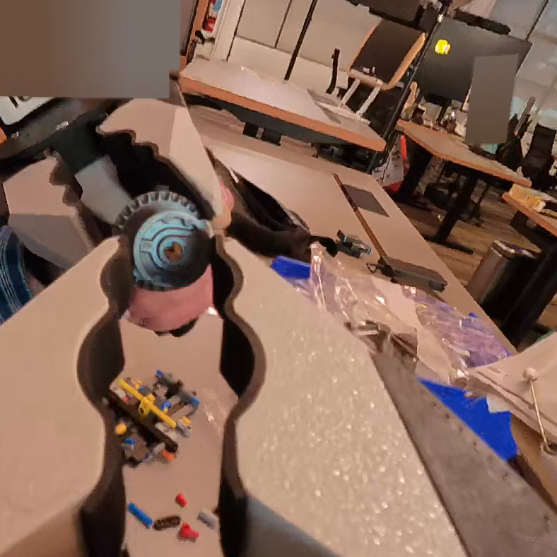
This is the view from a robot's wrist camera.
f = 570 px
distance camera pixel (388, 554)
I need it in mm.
Approximately 67 mm.

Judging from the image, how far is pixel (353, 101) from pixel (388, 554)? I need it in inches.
Approximately 107.0 in.

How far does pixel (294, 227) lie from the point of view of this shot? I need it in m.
Approximately 1.028 m.

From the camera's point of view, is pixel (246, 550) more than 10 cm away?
Nope.

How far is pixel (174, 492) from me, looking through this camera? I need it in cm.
Approximately 46.2 cm.

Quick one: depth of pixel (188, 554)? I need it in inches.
Approximately 16.4 in.

